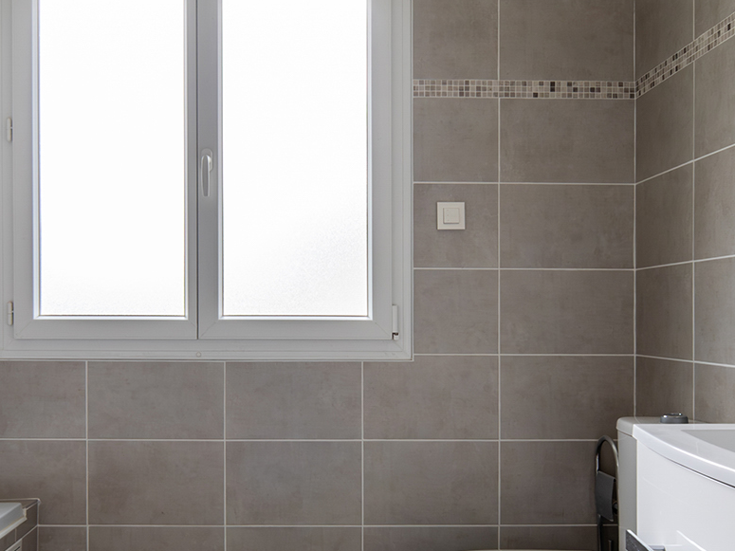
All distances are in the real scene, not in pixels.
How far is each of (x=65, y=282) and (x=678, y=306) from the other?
65.3 inches

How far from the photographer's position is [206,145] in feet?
8.84

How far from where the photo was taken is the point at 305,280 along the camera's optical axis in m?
2.72

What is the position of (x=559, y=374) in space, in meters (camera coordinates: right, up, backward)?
(0.54, -0.30, -2.79)

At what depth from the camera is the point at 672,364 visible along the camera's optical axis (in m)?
2.57

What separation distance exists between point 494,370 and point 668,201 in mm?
628

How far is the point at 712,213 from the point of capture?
2399 millimetres

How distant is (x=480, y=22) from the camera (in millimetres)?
2845

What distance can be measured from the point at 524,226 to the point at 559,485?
75cm

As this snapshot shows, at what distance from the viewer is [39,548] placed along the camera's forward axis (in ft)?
8.26

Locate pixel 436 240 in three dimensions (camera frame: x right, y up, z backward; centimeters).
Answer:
(18, 9, -277)

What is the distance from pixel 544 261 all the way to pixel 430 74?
2.05ft

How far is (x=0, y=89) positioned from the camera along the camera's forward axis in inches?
103

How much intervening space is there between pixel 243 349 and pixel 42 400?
0.60 m

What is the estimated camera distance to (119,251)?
2.64 m

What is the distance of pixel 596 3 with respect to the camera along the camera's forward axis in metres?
2.91

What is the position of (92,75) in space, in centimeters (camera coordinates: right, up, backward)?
(-80, 57, -268)

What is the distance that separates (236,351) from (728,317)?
49.0 inches
